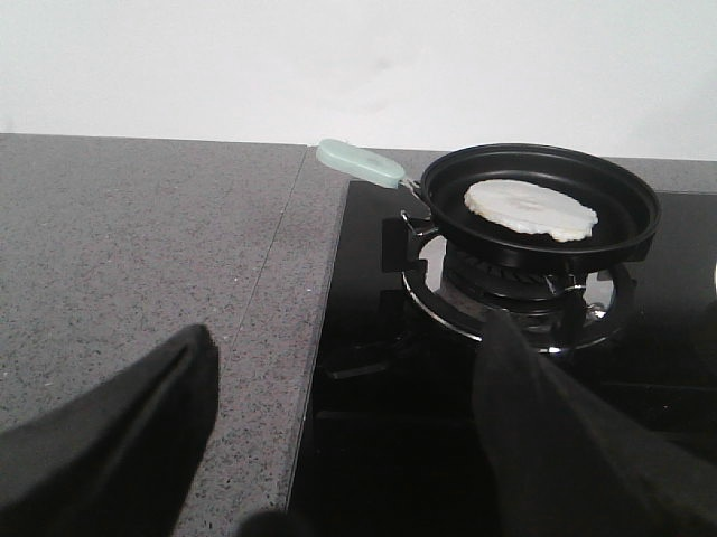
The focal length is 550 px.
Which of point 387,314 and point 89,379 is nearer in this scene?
point 89,379

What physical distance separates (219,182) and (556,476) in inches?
21.63

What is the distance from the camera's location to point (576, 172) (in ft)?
1.49

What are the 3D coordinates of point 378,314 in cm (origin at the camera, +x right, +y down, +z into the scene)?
(1.4, 5.3, 41.1)

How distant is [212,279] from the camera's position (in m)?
0.45

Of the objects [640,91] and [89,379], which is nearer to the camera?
[89,379]

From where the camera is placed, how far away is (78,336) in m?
0.39

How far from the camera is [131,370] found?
91 millimetres

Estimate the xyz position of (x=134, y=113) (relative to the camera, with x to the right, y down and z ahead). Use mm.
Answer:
(-275, -160, 678)

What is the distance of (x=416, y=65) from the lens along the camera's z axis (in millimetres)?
626

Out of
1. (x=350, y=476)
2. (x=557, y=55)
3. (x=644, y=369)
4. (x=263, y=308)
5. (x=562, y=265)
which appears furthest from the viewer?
(x=557, y=55)

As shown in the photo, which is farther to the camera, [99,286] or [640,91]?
[640,91]

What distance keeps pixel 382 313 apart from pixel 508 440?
1.013 ft

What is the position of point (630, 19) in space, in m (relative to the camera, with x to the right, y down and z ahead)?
(0.287, -0.238, 0.587)

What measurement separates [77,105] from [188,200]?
0.24 metres

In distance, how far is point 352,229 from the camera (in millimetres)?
514

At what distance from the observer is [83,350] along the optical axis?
0.38 meters

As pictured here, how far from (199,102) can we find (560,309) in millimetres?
484

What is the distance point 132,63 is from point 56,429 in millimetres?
654

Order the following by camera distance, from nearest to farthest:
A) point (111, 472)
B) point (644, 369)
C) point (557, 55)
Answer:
point (111, 472) → point (644, 369) → point (557, 55)

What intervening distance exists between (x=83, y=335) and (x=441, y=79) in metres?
0.46

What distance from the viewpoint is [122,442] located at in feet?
0.25

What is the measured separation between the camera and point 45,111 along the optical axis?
0.68 meters
